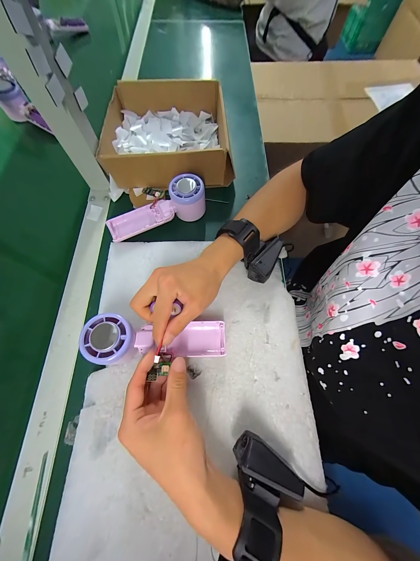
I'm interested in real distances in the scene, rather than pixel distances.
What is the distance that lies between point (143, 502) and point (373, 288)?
0.32 m

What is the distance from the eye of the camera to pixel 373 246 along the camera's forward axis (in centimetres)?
20.2

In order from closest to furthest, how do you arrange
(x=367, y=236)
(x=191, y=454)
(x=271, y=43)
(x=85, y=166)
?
(x=191, y=454) < (x=367, y=236) < (x=85, y=166) < (x=271, y=43)

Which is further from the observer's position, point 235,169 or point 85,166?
point 235,169

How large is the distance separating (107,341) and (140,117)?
1.440 feet

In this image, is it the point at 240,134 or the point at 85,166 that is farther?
the point at 240,134

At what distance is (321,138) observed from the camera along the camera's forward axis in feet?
2.39

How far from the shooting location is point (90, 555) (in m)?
0.20

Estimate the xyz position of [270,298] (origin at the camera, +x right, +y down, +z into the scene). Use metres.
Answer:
(0.089, 0.027, 0.306)

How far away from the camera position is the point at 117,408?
25.4cm

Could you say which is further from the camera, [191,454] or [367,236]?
[367,236]

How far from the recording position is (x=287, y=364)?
0.27 metres

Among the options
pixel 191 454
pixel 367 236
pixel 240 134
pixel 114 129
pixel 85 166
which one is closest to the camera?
pixel 191 454

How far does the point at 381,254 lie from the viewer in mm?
198

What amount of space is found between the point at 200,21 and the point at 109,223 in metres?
0.81

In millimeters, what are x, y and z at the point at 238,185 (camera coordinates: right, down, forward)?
(54, -182, 400)

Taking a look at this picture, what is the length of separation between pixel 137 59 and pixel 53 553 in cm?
143.8

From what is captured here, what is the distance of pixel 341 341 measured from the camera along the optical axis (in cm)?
22.3

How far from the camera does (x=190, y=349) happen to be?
26.6cm

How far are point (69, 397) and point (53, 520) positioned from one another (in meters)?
0.11

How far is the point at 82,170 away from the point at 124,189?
0.07 metres

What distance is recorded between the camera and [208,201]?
38.2 cm

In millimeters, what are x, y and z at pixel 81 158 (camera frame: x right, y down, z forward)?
(-209, -199, 339)
